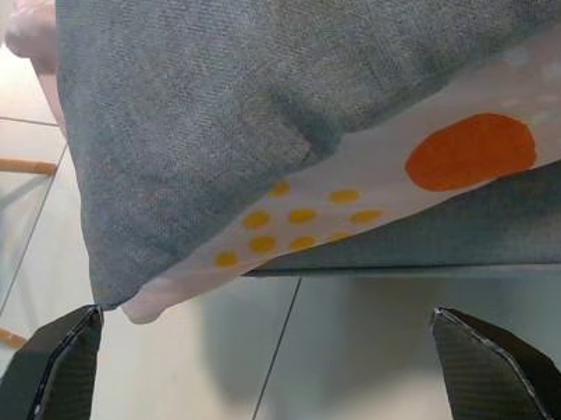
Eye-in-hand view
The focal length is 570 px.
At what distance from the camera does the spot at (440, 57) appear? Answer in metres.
approximately 0.174 metres
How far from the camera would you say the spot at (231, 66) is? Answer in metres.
approximately 0.162 metres
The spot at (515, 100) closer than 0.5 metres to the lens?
yes
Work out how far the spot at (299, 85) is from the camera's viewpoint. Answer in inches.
approximately 6.5 inches
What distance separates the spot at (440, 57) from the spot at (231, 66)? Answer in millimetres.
approximately 62 millimetres
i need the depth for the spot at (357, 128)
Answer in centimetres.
approximately 19.0 centimetres
